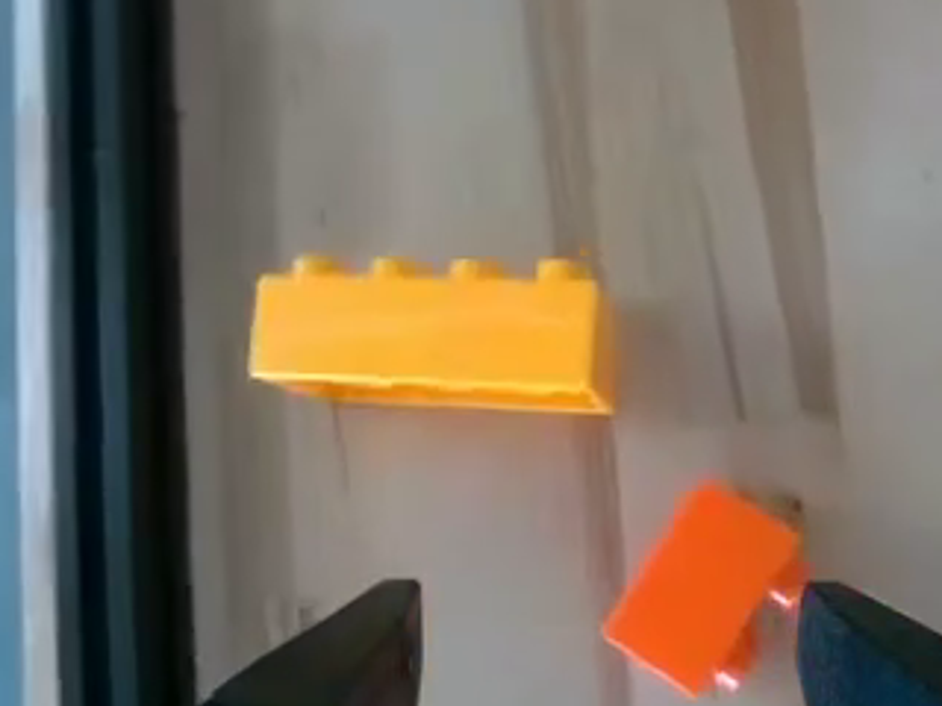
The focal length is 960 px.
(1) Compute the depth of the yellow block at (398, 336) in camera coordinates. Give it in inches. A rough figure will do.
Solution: About 7 in from the camera.
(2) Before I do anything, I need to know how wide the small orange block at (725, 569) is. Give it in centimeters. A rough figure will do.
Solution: Around 2 cm, I'd say.
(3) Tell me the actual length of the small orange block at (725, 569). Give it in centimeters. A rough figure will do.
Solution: Probably 3 cm.
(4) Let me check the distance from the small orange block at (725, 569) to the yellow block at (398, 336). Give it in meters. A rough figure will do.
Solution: Approximately 0.07 m.
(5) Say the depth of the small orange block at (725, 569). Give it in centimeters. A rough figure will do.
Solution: 15 cm.
